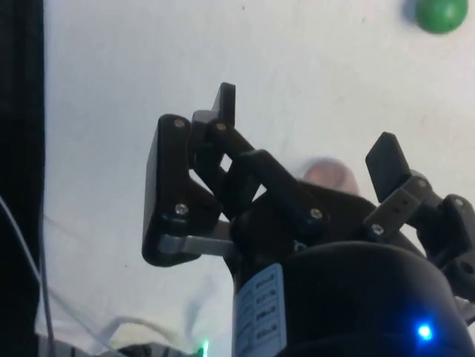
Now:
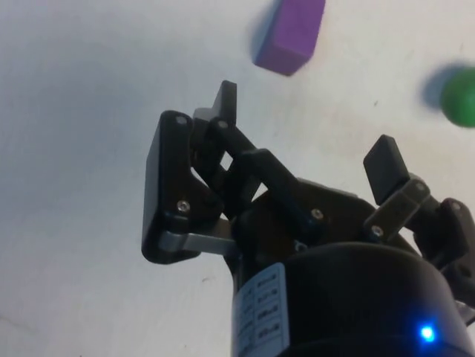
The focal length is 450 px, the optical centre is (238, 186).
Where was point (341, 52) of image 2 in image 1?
out of view
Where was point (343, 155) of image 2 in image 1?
[338, 69]
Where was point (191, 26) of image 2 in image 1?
out of view
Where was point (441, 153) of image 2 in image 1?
[421, 64]
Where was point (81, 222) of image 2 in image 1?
[127, 135]
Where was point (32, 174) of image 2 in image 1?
[89, 93]
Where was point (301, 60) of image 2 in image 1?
out of view
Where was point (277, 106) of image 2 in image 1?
[282, 25]
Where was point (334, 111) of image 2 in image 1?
[329, 28]
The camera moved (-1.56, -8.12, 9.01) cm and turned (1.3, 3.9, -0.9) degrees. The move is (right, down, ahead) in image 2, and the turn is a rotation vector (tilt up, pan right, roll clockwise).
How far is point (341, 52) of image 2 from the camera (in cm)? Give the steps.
Match in image 1: out of view, so can't triangulate
Depth by eye ≈ 32.2 cm
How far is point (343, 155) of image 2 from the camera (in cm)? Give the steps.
Match in image 1: (338, 69)
Lens distortion: small
Corrected for the turn = (338, 69) rotated by (-1.3, -3.9, 0.9) degrees = (308, 83)
Shift in y = 83 - 155 = -72 px
Pixels from centre = 83 - 186 = -103 px
Depth = (focal length × move down - pixels from centre × move ahead) / shift = (450 × (-8.12) - (-103) × 9.01) / (-72) = (-3654 - (-928.03)) / (-72) = -2725.97 / (-72) = 37.9 cm
